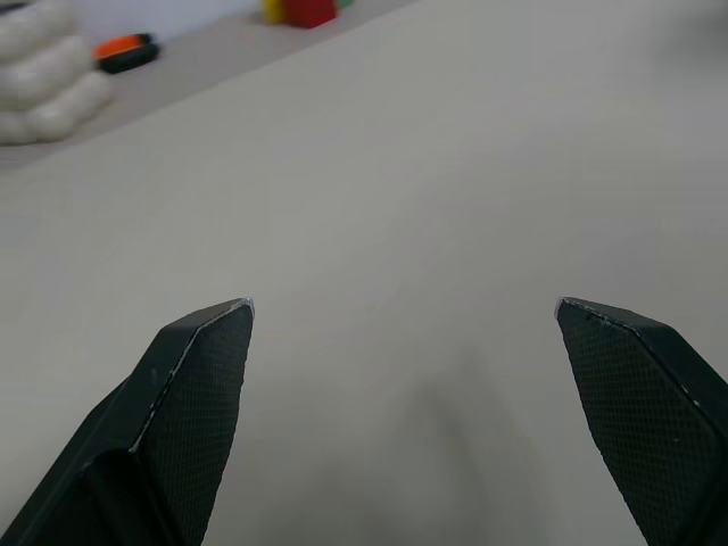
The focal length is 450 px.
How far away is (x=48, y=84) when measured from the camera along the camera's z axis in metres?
0.32

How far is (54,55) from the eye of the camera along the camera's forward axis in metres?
0.33

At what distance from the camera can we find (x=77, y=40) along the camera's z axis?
1.136 ft

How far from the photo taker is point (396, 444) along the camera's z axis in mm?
116

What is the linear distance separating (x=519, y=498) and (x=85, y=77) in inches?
16.25

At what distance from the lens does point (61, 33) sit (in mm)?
333

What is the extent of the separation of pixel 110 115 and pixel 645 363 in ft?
1.30

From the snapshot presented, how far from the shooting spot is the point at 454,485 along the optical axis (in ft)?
0.35

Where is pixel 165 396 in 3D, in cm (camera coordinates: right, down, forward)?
(-2.7, 1.7, 6.2)

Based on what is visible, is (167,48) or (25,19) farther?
(167,48)

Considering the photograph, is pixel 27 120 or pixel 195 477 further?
pixel 27 120

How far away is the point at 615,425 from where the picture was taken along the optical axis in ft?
0.26

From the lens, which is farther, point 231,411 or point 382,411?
point 382,411

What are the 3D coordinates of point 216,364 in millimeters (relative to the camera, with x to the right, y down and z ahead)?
(-25, 16, 79)

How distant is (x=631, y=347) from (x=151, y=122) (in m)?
0.34

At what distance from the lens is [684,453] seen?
0.205 feet
